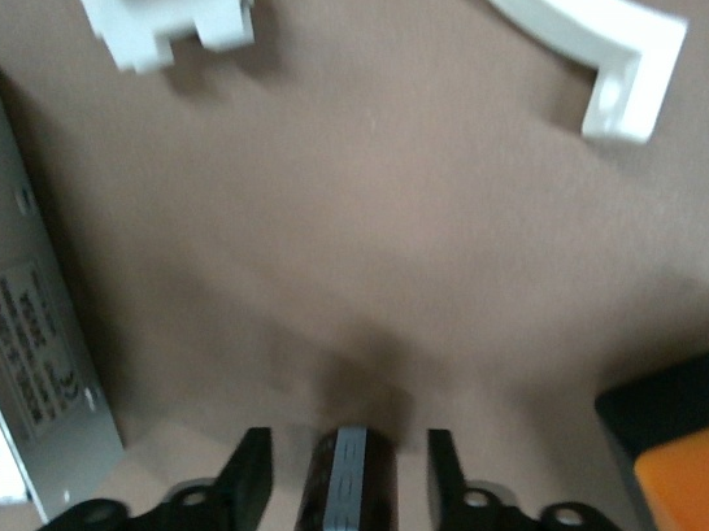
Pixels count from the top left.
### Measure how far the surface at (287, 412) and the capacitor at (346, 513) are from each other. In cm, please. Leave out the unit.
4.7

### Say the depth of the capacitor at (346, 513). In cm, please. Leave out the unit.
12.5

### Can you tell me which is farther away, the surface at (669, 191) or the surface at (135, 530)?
surface at (669, 191)

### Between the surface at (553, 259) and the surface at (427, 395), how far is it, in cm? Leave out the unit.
5.8

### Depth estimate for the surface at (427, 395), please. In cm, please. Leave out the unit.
16.0

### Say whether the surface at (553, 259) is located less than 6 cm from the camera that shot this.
Nope.

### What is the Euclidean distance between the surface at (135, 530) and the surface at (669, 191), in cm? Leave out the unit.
16.1

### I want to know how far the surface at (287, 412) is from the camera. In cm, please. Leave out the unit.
16.5

